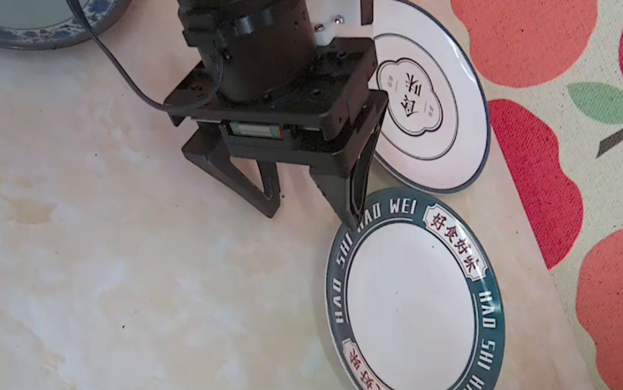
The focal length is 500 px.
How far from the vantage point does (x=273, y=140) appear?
25.5 centimetres

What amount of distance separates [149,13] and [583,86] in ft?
1.26

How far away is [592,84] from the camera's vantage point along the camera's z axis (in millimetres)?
468

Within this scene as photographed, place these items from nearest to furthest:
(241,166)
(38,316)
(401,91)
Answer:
(38,316) → (241,166) → (401,91)

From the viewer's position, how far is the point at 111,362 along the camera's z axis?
0.28m

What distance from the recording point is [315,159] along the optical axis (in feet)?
0.82

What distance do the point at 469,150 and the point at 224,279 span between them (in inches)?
10.81

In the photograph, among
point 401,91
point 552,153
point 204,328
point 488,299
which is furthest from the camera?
point 552,153

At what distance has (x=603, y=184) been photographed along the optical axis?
18.56 inches

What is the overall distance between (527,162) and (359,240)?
0.817ft

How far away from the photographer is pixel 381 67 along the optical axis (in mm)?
466

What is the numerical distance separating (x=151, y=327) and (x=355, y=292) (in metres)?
0.15

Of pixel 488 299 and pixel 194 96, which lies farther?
pixel 488 299

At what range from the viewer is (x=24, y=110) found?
0.30 metres

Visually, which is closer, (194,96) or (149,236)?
(194,96)

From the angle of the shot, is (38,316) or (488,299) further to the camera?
(488,299)

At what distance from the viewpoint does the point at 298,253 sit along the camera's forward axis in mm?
361

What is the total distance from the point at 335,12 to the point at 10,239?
0.688 ft

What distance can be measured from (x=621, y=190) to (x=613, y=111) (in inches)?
2.72

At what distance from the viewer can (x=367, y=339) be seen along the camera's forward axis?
0.36 m

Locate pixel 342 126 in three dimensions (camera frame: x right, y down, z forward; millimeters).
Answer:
(16, -29, 245)

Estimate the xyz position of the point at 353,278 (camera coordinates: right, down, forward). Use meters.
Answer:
(0.033, 0.061, 0.375)

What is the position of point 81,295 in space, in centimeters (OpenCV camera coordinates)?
(-12.8, 5.4, 28.1)
